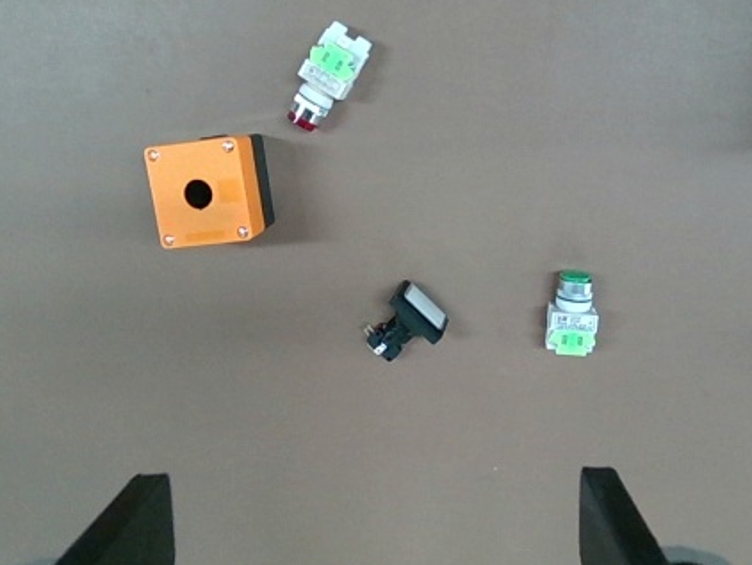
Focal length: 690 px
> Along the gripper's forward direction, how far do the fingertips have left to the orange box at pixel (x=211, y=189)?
0.34 m forward.
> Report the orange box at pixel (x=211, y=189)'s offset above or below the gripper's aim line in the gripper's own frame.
Should be 0.06 m up.
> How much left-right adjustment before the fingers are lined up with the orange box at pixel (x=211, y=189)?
Looks like 0.14 m left.
